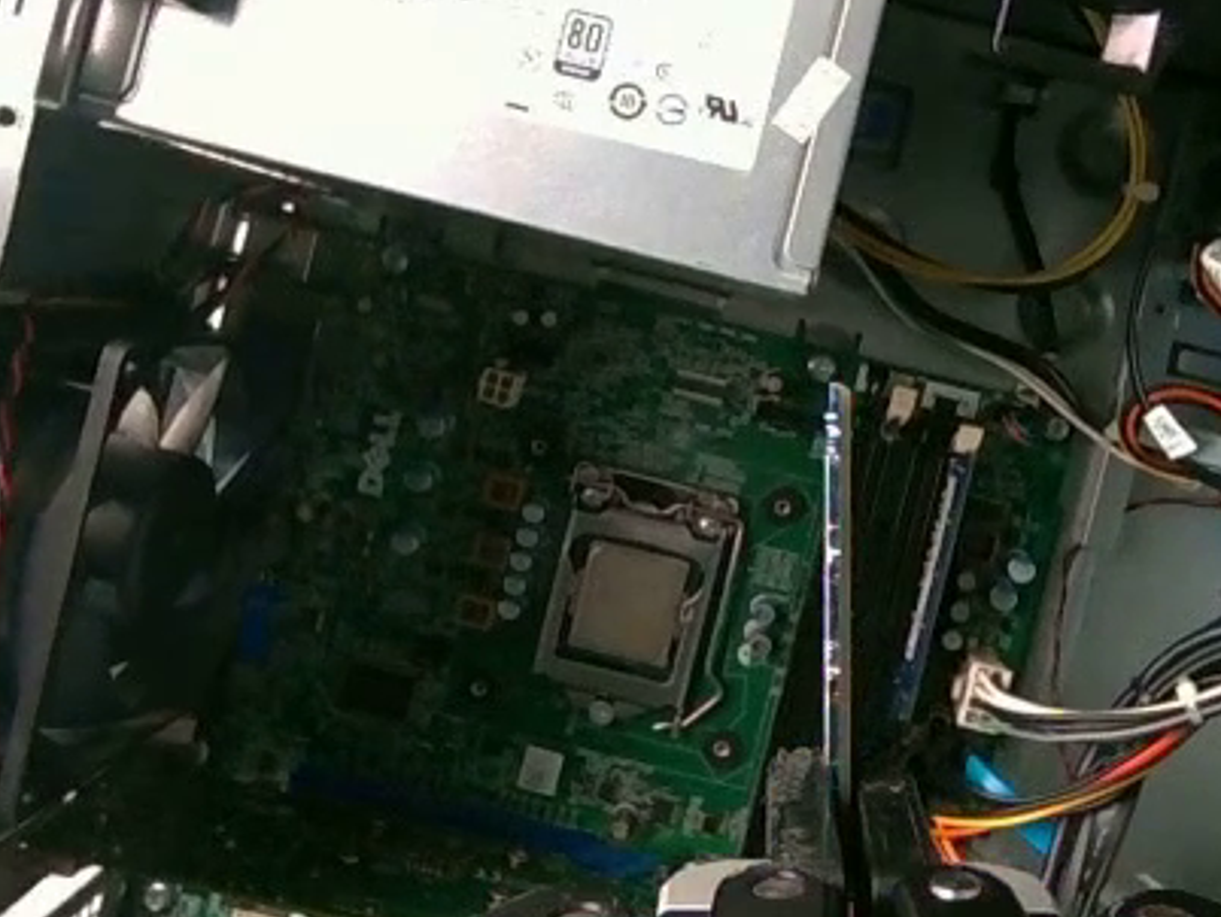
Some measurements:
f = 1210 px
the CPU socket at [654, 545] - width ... 5 centimetres
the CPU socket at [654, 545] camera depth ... 36 centimetres
